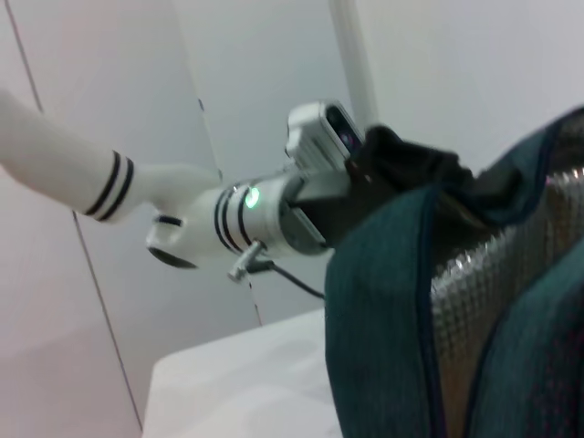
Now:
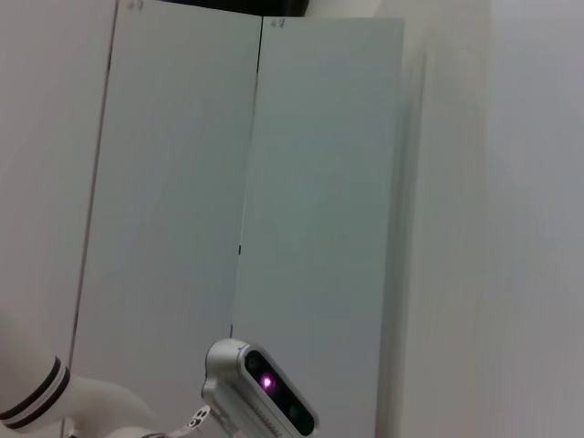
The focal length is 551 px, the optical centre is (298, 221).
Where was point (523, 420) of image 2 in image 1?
[503, 130]
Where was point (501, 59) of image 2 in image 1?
out of view
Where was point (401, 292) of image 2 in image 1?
[366, 80]
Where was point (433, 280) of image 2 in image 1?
[393, 51]
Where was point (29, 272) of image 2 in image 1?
[10, 183]
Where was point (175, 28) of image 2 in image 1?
out of view
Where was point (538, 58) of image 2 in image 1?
out of view
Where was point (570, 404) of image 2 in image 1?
[541, 93]
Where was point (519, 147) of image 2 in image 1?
out of view
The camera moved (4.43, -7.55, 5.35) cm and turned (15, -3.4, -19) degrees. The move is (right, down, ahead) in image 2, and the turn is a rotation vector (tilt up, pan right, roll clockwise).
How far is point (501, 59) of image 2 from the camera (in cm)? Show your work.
Same point in image 1: out of view, so can't triangulate
Depth ≈ 91.1 cm
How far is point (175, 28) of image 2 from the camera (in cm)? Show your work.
Same point in image 1: out of view, so can't triangulate
Depth ≈ 148.4 cm
